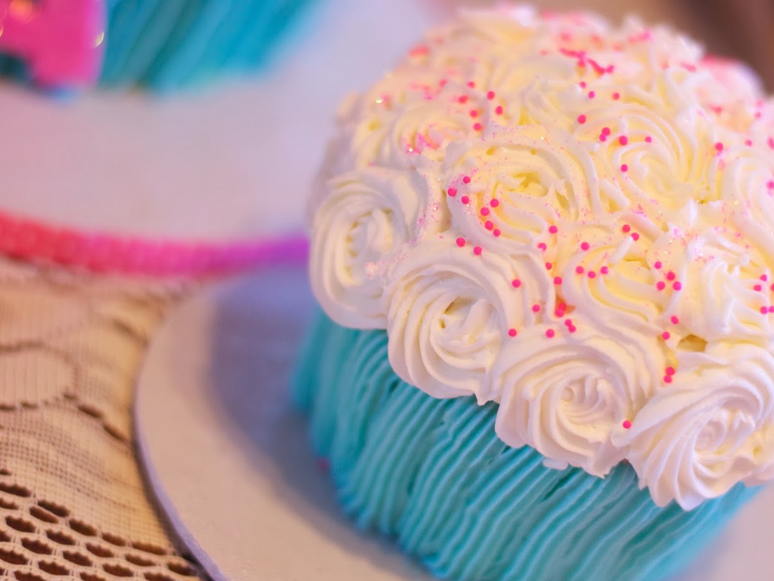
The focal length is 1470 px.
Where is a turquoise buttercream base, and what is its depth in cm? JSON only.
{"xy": [485, 490], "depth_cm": 34.4}
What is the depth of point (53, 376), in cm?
37.2
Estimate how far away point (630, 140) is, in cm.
34.6
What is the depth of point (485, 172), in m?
0.336
